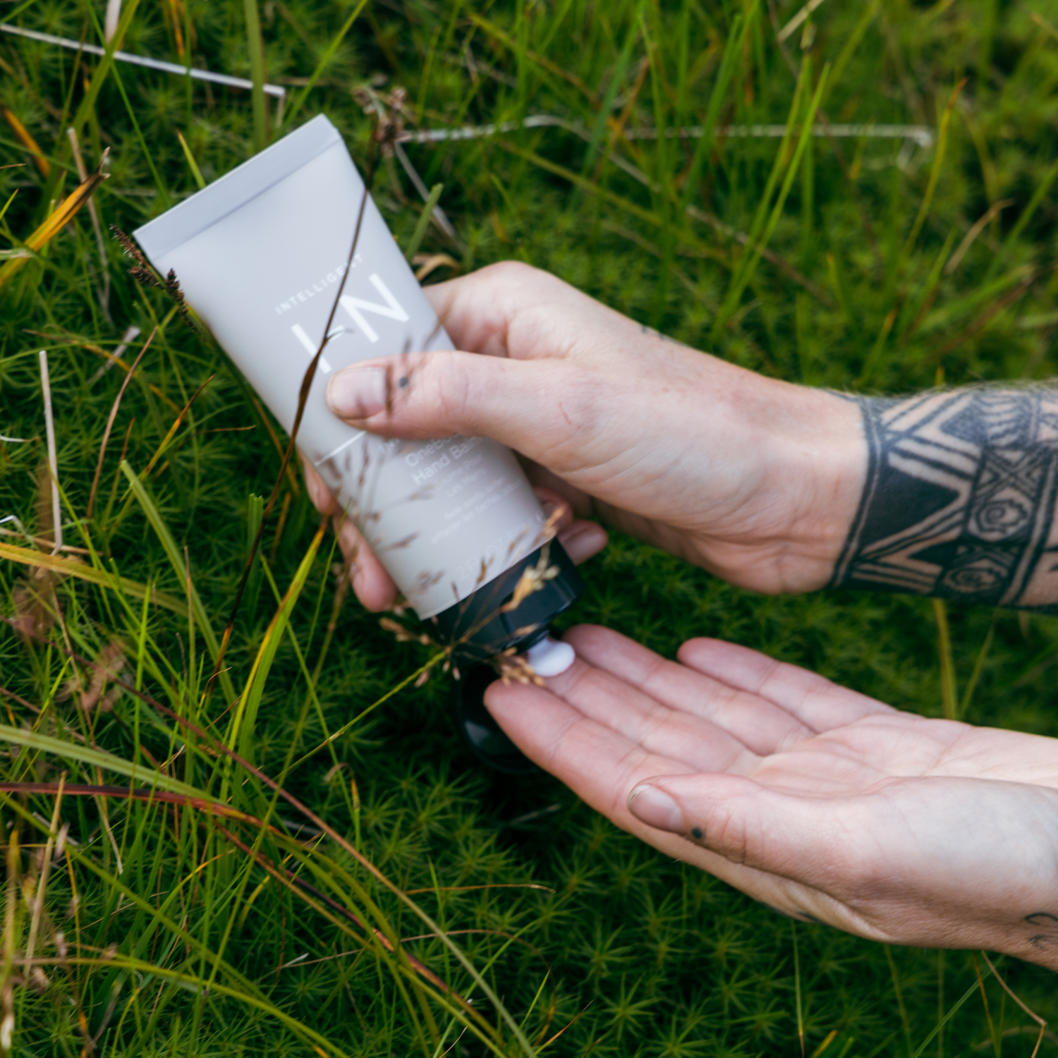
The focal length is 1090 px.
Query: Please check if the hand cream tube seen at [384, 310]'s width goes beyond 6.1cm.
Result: no
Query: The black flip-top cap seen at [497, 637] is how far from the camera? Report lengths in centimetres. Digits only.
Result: 28.9
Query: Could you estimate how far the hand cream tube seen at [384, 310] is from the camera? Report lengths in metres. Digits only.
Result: 0.282
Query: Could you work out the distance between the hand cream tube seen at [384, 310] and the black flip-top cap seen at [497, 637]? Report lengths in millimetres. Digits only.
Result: 90
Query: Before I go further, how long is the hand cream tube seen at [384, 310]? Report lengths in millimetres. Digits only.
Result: 143
